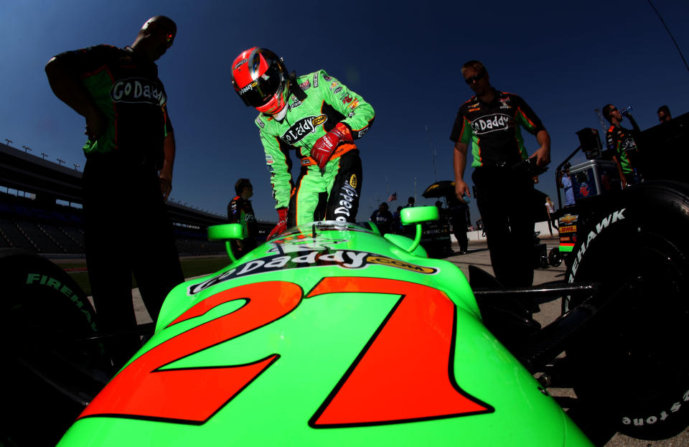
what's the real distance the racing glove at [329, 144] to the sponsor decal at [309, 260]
~102.7 cm
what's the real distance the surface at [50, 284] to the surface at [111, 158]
~42.9 cm
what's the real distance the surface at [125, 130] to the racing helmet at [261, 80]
~69.1 cm
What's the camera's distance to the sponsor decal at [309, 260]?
~72.9 cm
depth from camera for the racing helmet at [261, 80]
~172.4 cm
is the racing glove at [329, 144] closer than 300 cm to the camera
Yep
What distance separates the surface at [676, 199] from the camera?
~82.7 cm
